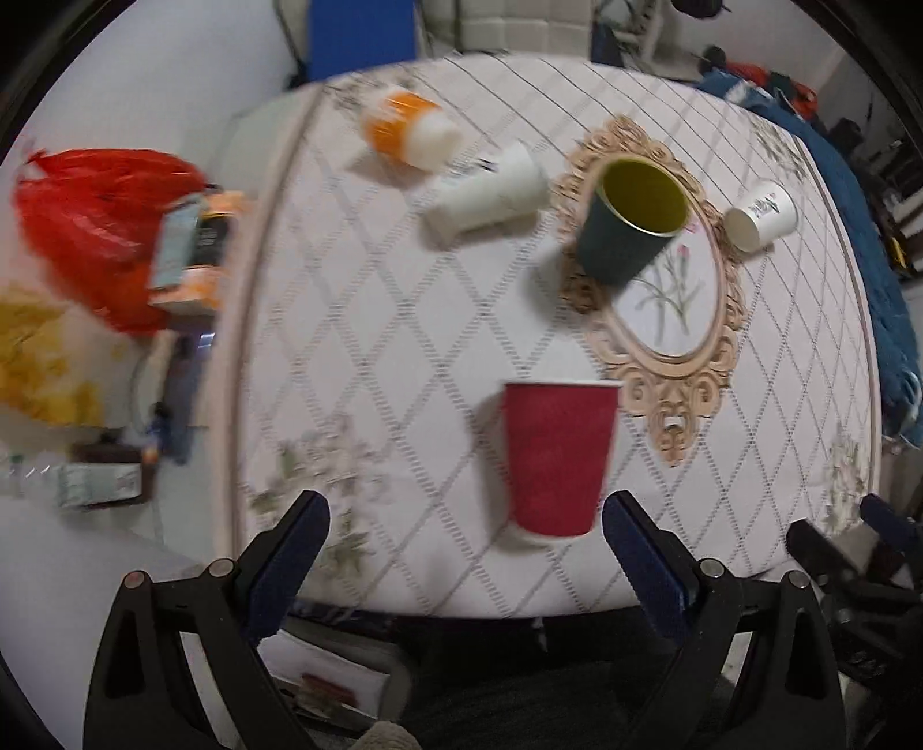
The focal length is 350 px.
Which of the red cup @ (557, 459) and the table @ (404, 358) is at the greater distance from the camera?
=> table
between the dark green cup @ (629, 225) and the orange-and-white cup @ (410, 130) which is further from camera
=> orange-and-white cup
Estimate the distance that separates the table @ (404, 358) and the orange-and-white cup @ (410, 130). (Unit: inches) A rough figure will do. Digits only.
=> 9
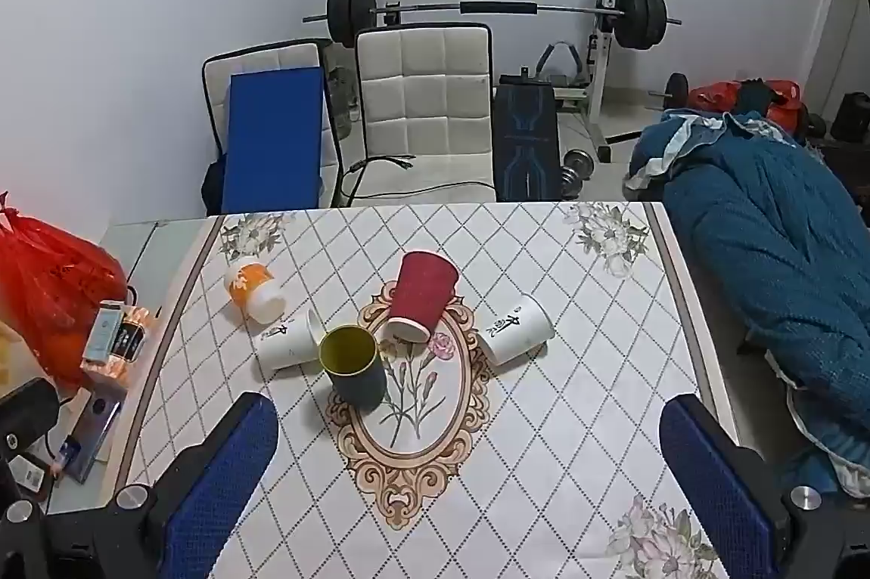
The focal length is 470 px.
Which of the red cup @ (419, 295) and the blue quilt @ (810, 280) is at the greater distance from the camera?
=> blue quilt
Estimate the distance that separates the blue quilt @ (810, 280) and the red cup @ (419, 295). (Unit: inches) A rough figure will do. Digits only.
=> 47
